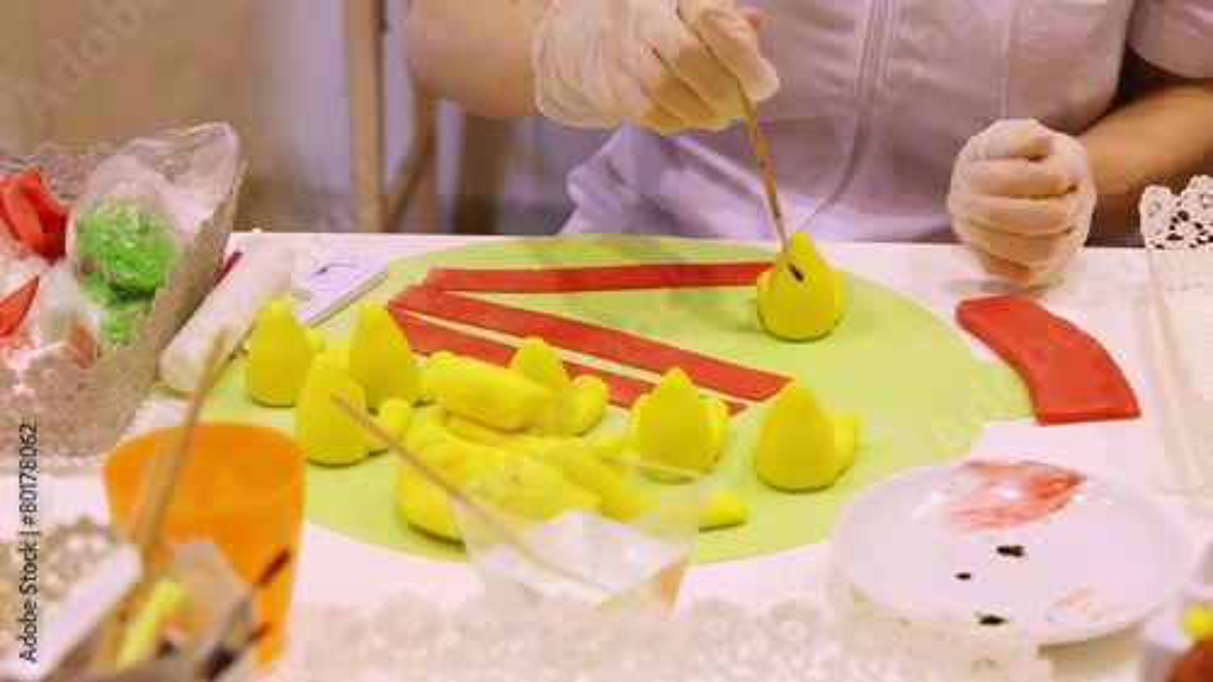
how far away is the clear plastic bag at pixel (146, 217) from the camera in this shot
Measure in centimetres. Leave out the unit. 128.9
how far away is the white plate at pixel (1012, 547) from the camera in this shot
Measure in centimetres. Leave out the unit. 111.5
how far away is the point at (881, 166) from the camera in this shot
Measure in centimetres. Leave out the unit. 160.9
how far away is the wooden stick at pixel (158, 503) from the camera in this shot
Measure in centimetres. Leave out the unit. 86.4
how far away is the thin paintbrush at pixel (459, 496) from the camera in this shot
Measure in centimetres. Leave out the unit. 100.6
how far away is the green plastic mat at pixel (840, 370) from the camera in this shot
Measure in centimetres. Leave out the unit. 132.3
